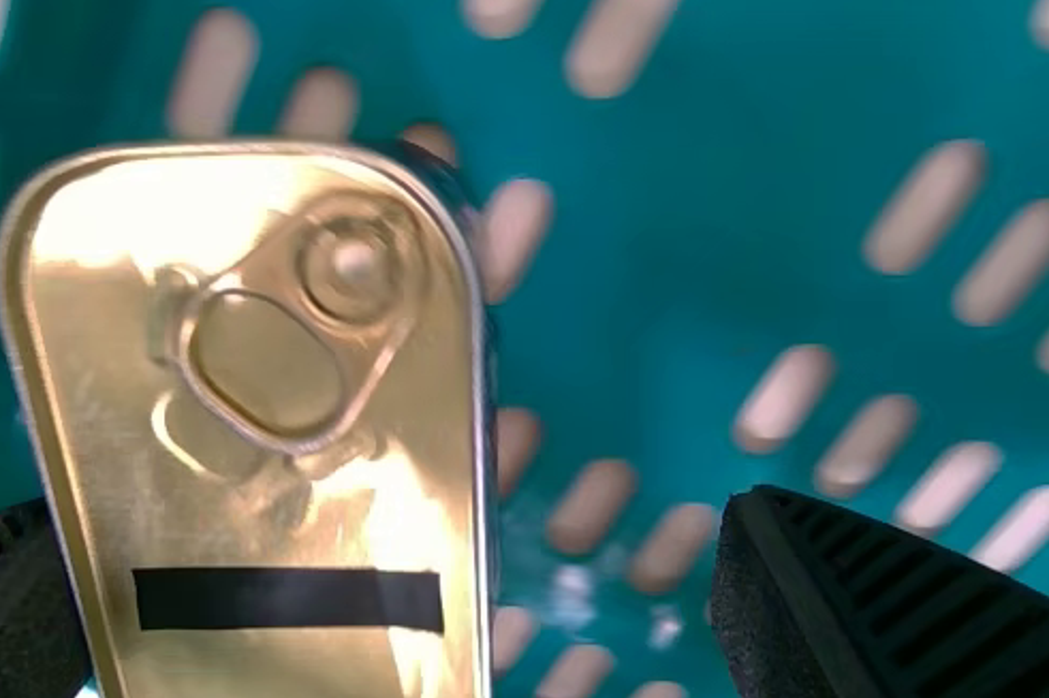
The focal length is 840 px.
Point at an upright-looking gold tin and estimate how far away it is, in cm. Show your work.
Location: (259, 498)
Edge pixels: (48, 497), (488, 492)
Span in pixels = sqrt((488 - 48)**2 + (497 - 492)**2) = 440 px
Real span ~ 5.1 cm
Distance = focal length * real span / span in pixels = 840 * 5.1 / 440 = 9.7 cm
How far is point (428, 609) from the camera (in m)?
0.098
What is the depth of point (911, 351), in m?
0.142
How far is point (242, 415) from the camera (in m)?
0.092
